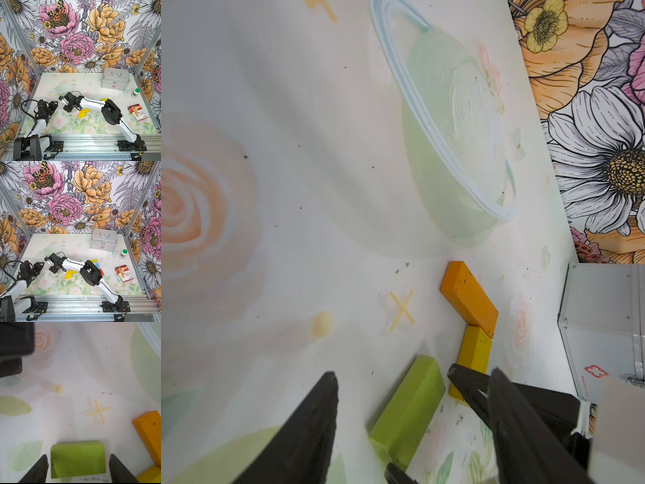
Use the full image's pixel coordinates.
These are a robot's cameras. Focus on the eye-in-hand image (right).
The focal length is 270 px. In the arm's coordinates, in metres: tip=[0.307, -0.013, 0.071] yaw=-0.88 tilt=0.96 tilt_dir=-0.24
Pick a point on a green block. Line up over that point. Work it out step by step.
Green block: at (410, 406)
Spot straight below the gripper: (315, 342)
Gap right in the picture ≈ 0.059 m
Gap up in the picture ≈ -0.050 m
Picture right, in the arm's axes = (cos(yaw), sin(yaw)) = (cos(-0.88), sin(-0.88)) = (0.637, -0.771)
Picture up, in the arm's axes = (-sin(yaw), cos(yaw)) = (0.771, 0.637)
Move = gap right · picture right + gap up · picture up = 0.059 · (0.637, -0.771) + (-0.050) · (0.771, 0.637) = (-0.001, -0.077) m
Goal = tip + move = (0.307, -0.013) + (-0.001, -0.077) = (0.306, -0.090) m
Distance to move = √((-0.001)² + (-0.077)²) = 0.077 m
Already lined up (within 0.02 m)? 0.077 ≥ 0.02, so no
